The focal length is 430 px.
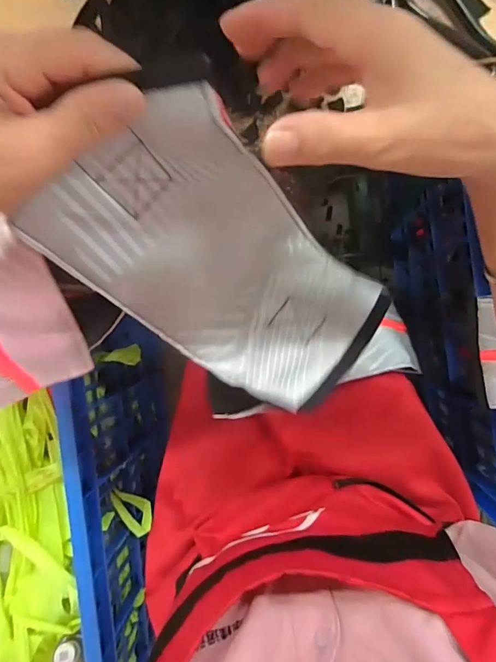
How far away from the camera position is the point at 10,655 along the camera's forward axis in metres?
0.684

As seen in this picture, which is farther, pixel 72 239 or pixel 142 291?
pixel 142 291

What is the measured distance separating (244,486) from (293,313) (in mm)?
283

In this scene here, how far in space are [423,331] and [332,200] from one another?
0.398m

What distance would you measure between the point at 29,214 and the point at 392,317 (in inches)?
19.98

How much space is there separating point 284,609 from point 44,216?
0.282 metres

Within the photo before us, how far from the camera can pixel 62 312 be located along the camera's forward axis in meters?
0.349

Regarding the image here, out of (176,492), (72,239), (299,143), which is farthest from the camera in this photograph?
(176,492)

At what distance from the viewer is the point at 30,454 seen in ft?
2.314

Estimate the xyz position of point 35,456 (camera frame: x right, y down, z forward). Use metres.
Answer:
(-0.338, 0.199, 0.711)

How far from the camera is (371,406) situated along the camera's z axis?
1.686ft

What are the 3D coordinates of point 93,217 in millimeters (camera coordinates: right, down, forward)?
(-86, -64, 240)

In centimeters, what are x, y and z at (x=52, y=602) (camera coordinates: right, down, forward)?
(-29.3, 40.7, 68.0)

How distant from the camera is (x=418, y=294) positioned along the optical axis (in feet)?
2.650

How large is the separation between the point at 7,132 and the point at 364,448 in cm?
46.7

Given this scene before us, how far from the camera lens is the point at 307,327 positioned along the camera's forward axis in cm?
32.8

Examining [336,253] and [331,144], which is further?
[336,253]

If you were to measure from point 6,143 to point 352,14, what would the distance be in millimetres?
158

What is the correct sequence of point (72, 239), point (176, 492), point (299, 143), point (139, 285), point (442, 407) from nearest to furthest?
point (299, 143)
point (72, 239)
point (139, 285)
point (176, 492)
point (442, 407)

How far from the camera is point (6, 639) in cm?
68.3

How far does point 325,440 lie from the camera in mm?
527

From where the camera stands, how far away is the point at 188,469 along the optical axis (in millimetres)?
589

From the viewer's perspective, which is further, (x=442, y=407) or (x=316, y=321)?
(x=442, y=407)
